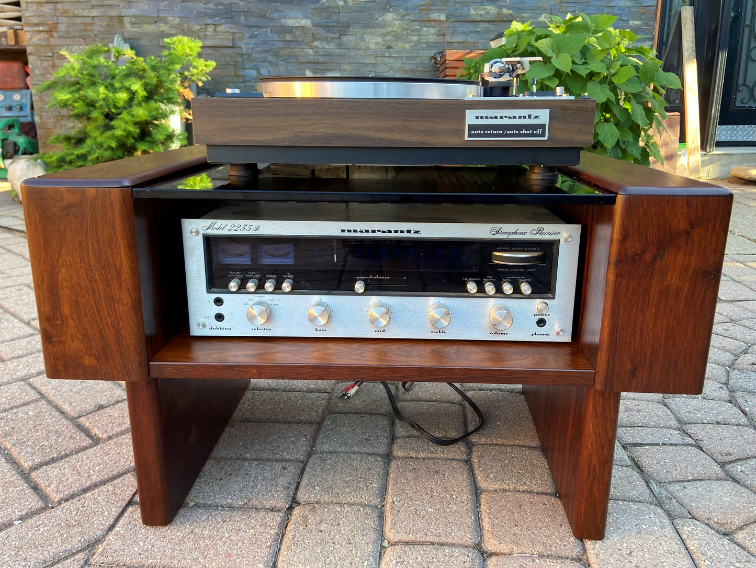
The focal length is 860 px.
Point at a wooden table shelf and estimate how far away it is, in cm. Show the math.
Pixel: (370, 360)
Opposite edges: (153, 360), (591, 365)
Span in the image = sqrt((591 - 153)^2 + (365 - 360)^2) = 438 px
Actual span ≈ 47.8 cm
Distance = focal length * actual span / span in the image = 860 * 47.8 / 438 = 93.9 cm
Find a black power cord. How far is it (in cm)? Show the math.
Pixel: (426, 431)
Opposite edges: (391, 407), (481, 426)
Span in the image = sqrt((481 - 391)^2 + (426 - 407)^2) = 92 px
Actual span ≈ 12.8 cm
Distance = focal length * actual span / span in the image = 860 * 12.8 / 92 = 119.7 cm
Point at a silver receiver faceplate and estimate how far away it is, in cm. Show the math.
Pixel: (366, 302)
Opposite edges: (188, 272), (574, 275)
Span in the image = sqrt((574 - 188)^2 + (275 - 272)^2) = 386 px
Actual span ≈ 43.9 cm
Distance = focal length * actual span / span in the image = 860 * 43.9 / 386 = 97.8 cm
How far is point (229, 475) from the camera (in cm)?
109.9
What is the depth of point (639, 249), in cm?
86.0
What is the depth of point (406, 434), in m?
1.211
